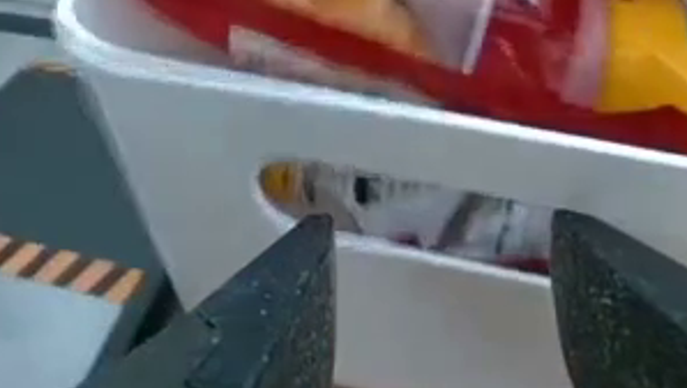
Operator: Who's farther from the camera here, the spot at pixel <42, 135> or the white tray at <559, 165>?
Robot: Between the white tray at <559, 165> and the spot at pixel <42, 135>, the one that lies farther from the camera is the spot at pixel <42, 135>.
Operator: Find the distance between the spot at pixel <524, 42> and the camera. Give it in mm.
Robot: The distance between the lens and the spot at pixel <524, 42> is 123 millimeters.
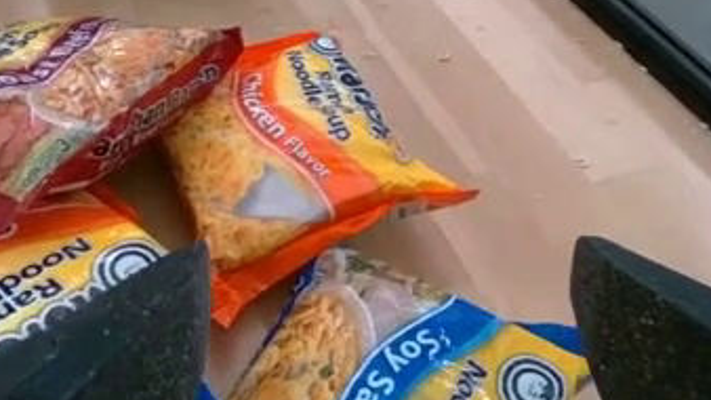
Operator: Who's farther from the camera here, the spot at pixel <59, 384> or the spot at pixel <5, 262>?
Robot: Between the spot at pixel <5, 262> and the spot at pixel <59, 384>, the one that lies farther from the camera is the spot at pixel <5, 262>.
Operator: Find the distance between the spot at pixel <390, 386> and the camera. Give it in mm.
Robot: The distance between the lens and the spot at pixel <390, 386> is 214 millimeters.
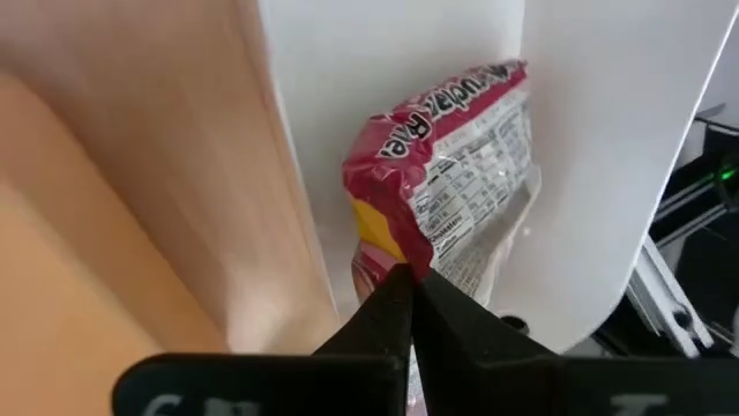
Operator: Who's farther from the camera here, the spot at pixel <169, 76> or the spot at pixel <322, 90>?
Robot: Between the spot at pixel <322, 90> and the spot at pixel <169, 76>, the one that lies farther from the camera is the spot at pixel <322, 90>.
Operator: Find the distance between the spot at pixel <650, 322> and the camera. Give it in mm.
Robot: The distance between the lens and the spot at pixel <650, 322> is 227 millimeters.
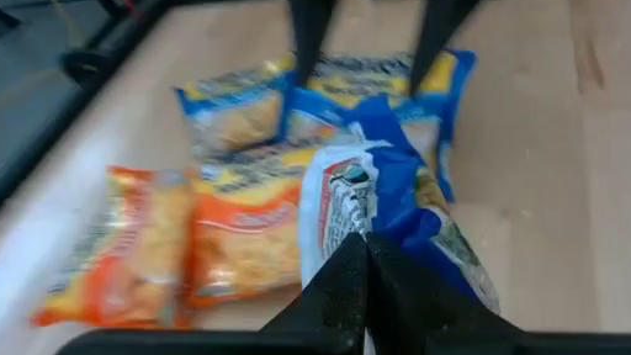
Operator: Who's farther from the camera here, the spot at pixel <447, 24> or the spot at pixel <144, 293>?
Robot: Between the spot at pixel <144, 293> and the spot at pixel <447, 24>, the one that lies farther from the camera is the spot at pixel <144, 293>.
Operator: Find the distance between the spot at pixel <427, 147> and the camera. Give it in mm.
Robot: The distance between the lens and the spot at pixel <427, 147> is 272 millimeters.
